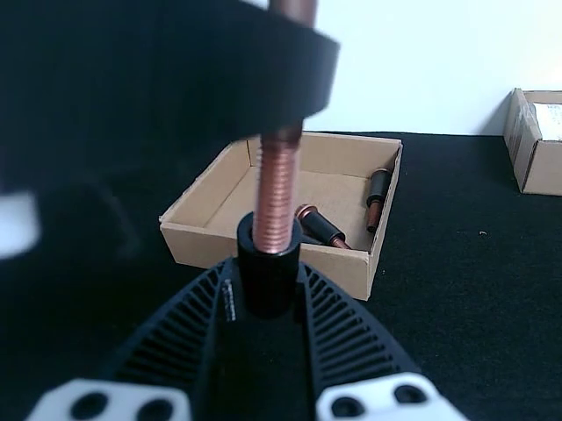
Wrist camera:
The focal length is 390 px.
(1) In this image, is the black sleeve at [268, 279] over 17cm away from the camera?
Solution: No
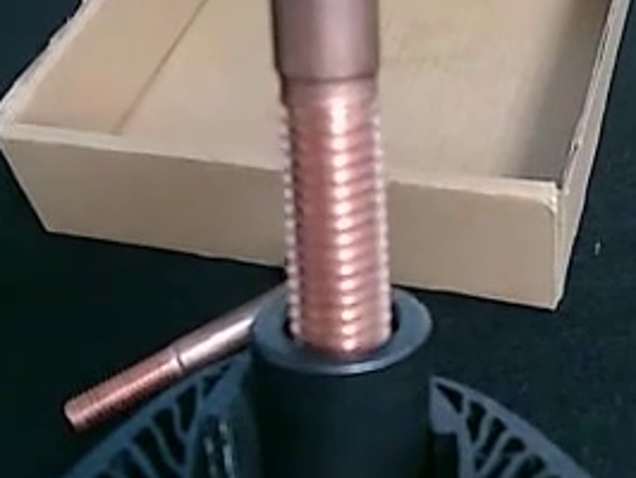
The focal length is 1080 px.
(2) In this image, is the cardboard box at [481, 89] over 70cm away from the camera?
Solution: No
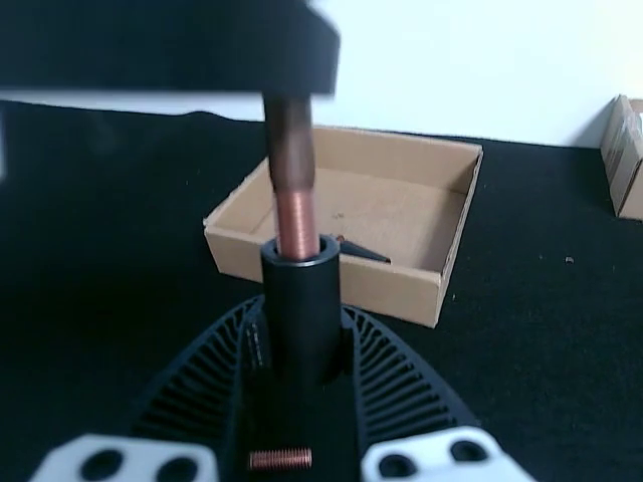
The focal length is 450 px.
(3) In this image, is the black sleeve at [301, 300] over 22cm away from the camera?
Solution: No
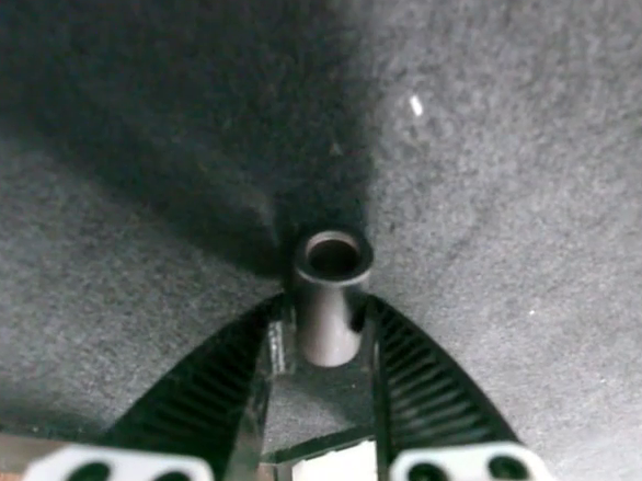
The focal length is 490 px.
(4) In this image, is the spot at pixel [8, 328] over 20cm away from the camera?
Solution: No
